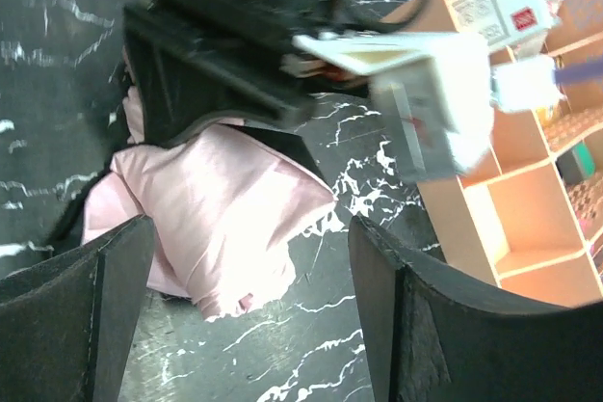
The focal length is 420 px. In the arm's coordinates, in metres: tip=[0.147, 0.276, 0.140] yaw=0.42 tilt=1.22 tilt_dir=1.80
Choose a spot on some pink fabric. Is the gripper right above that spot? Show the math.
Pink fabric: pixel (229, 199)
Spot straight below the gripper: (189, 246)
Offset right in the image ≈ 0.014 m
Offset up in the image ≈ 0.022 m
Image right, in the arm's axes = (cos(yaw), sin(yaw)) = (cos(0.42), sin(0.42)) = (0.913, 0.408)
Image up, in the arm's axes = (-sin(yaw), cos(yaw)) = (-0.408, 0.913)
Move = offset right * image right + offset up * image up = 0.014 * (0.913, 0.408) + 0.022 * (-0.408, 0.913) = (0.004, 0.026) m
Goal = tip + move = (0.147, 0.276) + (0.004, 0.026) = (0.151, 0.302) m
Distance to move = sqrt(0.004^2 + 0.026^2) = 0.026 m
Lined up (within 0.02 m)? 0.026 >= 0.02, so no
